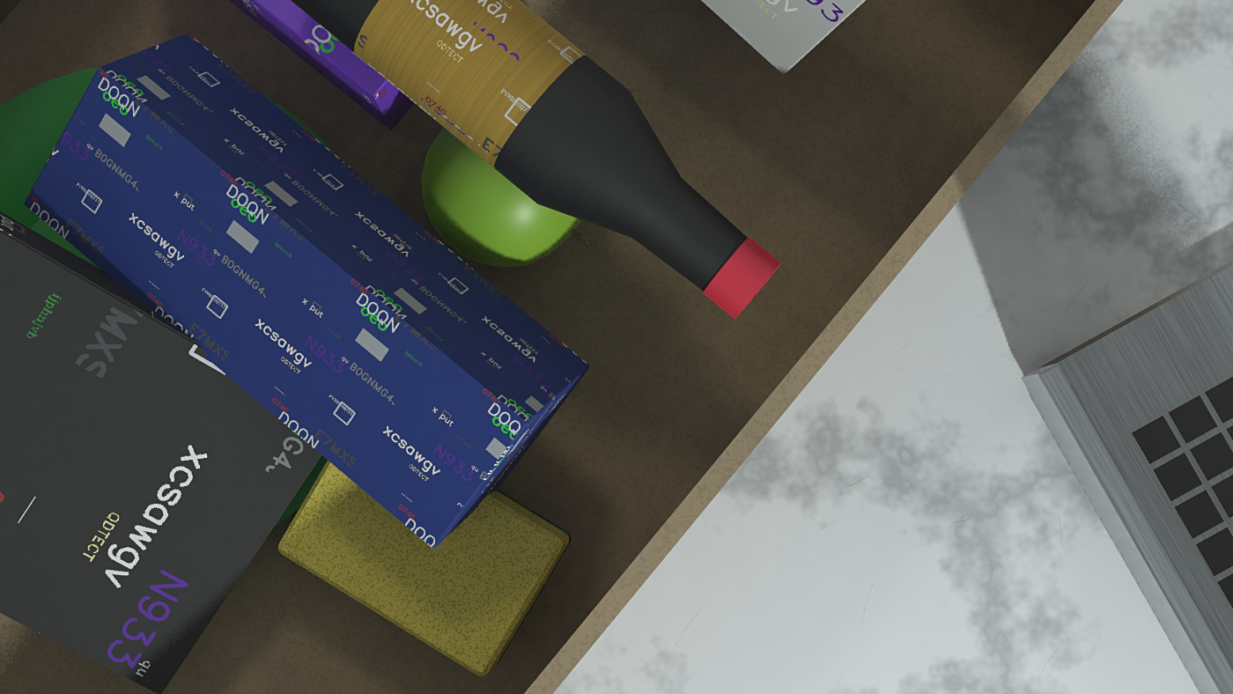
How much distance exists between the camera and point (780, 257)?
1023mm

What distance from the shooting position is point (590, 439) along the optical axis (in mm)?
1015

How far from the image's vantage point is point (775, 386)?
3.338ft

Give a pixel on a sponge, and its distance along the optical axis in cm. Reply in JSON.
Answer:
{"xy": [424, 582], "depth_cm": 96.3}

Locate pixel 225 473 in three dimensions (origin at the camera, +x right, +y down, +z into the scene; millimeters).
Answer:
(-166, 54, 953)

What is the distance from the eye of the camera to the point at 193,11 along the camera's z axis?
40.77 inches

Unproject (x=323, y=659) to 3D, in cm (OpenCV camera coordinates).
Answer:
(-13.1, 14.0, 100.5)

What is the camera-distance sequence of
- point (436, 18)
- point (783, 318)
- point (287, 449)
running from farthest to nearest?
point (783, 318), point (287, 449), point (436, 18)

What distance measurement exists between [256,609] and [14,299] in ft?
0.61

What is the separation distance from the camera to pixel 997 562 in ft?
3.32

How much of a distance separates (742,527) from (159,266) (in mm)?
284

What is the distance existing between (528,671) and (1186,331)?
333 mm

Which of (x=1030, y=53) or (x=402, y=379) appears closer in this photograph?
(x=402, y=379)

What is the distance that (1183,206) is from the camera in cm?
102.9

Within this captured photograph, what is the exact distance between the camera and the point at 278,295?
913 millimetres

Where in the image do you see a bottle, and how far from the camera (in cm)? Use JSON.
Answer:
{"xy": [550, 127], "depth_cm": 89.4}

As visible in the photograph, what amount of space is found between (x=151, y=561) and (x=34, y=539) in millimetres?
50

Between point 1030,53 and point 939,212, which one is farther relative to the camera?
point 1030,53

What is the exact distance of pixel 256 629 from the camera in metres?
1.01
